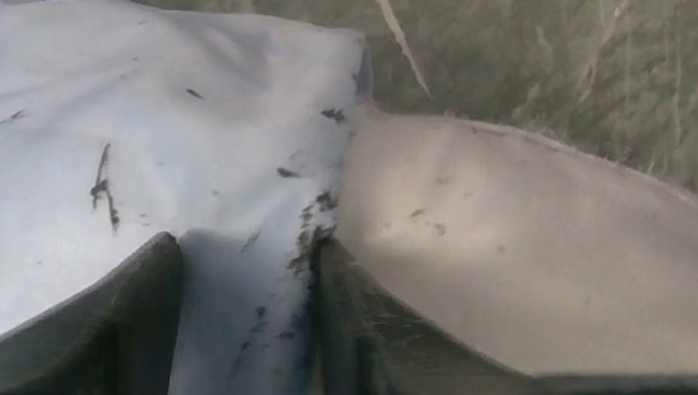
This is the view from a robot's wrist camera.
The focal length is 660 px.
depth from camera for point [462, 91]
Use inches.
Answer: 12
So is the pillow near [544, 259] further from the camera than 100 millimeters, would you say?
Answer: Yes.
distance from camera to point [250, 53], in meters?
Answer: 0.17
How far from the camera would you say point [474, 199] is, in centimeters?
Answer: 16
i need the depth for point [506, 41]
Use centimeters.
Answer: 29
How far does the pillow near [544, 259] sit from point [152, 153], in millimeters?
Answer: 96
